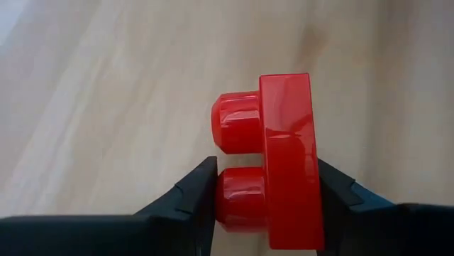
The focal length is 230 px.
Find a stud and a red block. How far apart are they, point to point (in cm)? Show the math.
Stud: pixel (237, 195), depth: about 8.1 cm
Red block: pixel (288, 156), depth: about 7.6 cm
Gap in the image plane: about 2.2 cm
Depth gap = 8.1 - 7.6 = 0.5 cm
Total distance = sqrt(gap in the image plane^2 + depth gap^2) = sqrt(2.2^2 + 0.5^2) = 2.3 cm
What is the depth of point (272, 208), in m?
0.074
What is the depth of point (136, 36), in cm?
14.3
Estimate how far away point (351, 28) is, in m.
0.145
